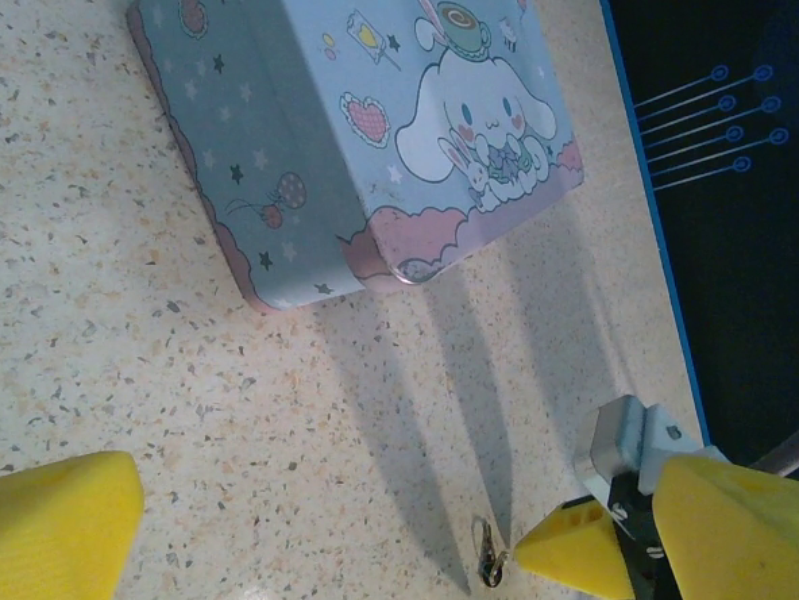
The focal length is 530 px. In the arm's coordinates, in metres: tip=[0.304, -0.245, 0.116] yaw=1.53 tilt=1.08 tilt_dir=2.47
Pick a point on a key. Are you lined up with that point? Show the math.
Key: at (493, 560)
Spot straight below the gripper: (145, 471)
Gap right in the picture ≈ 0.190 m
Gap up in the picture ≈ -0.044 m
Picture right, in the arm's axes = (cos(yaw), sin(yaw)) = (cos(1.53), sin(1.53)) = (0.041, 0.999)
Picture up, in the arm's axes = (-sin(yaw), cos(yaw)) = (-0.999, 0.041)
Move = gap right × picture right + gap up × picture up = 0.190 × (0.041, 0.999) + (-0.044) × (-0.999, 0.041) = (0.052, 0.188) m
Target = tip + move = (0.304, -0.245) + (0.052, 0.188) = (0.356, -0.057) m
Distance to move = √(0.052² + 0.188²) = 0.195 m
Lined up (within 0.02 m)? 0.195 ≥ 0.02, so no
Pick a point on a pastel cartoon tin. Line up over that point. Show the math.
Pastel cartoon tin: at (362, 114)
Spot straight below the gripper: (145, 471)
Gap right in the picture ≈ 0.014 m
Gap up in the picture ≈ 0.099 m
Picture right, in the arm's axes = (cos(yaw), sin(yaw)) = (cos(1.53), sin(1.53)) = (0.041, 0.999)
Picture up, in the arm's axes = (-sin(yaw), cos(yaw)) = (-0.999, 0.041)
Move = gap right × picture right + gap up × picture up = 0.014 × (0.041, 0.999) + 0.099 × (-0.999, 0.041) = (-0.098, 0.018) m
Target = tip + move = (0.304, -0.245) + (-0.098, 0.018) = (0.206, -0.227) m
Distance to move = √((-0.098)² + 0.018²) = 0.100 m
Lined up to begin with (within 0.02 m)? 0.100 ≥ 0.02, so no
